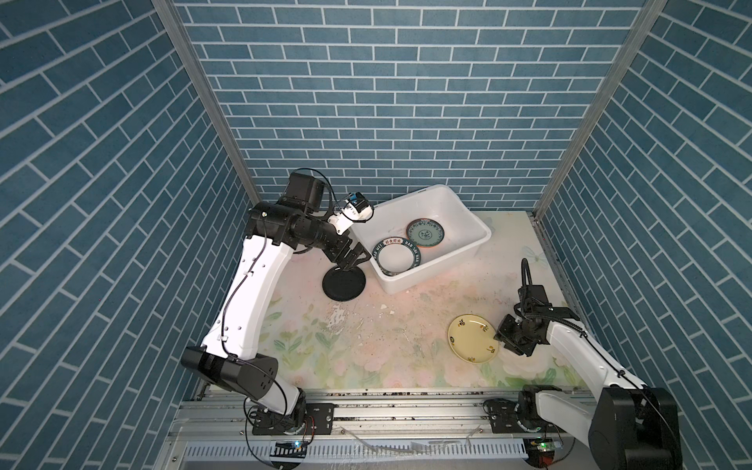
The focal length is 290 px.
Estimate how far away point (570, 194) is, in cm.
107.1
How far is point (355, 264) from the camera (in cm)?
61.1
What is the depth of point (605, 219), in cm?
88.7
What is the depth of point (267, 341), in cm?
88.5
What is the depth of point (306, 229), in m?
0.506
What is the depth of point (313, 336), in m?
0.897
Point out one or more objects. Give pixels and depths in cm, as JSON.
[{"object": "green rim plate", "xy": [394, 256], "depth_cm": 106.8}]
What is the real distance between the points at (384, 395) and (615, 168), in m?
0.945
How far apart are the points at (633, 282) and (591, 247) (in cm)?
19.2
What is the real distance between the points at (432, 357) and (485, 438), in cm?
23.0
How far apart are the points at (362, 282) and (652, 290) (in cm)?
80.9
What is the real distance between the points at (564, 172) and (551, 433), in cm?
87.1
